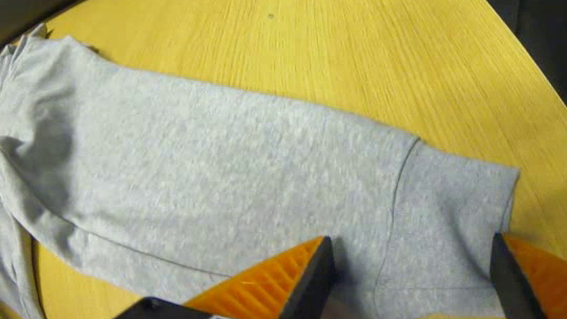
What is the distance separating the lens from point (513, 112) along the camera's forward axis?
0.168m

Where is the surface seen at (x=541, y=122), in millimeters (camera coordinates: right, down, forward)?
(150, -21, 158)

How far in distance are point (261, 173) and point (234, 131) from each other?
3.9 cm

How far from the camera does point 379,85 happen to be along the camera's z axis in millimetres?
210

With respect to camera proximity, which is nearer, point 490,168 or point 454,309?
point 454,309

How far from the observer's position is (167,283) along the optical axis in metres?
0.168

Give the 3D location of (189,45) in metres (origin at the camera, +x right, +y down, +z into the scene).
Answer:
(-0.092, -0.108, 0.288)

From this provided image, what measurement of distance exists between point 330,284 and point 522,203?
0.351ft

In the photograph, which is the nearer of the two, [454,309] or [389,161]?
[454,309]

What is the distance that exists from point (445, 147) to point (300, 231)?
0.313 feet

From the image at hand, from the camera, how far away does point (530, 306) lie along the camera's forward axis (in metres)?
0.074

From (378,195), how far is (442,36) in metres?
0.152

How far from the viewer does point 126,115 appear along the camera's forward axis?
249 mm

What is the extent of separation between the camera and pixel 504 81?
181 mm

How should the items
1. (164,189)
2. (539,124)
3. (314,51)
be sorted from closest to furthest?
(539,124)
(164,189)
(314,51)

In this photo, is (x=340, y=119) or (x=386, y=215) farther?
(x=340, y=119)

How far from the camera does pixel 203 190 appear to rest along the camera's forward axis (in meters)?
0.198

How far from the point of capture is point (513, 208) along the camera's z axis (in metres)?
0.143

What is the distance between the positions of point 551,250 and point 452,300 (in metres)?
0.059

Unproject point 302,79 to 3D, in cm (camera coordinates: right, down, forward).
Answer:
(1.2, -6.2, 23.1)

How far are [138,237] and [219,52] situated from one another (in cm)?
17.3

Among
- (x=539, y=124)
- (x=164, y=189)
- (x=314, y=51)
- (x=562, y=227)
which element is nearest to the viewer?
(x=562, y=227)

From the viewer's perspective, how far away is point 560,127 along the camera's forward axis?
151 mm
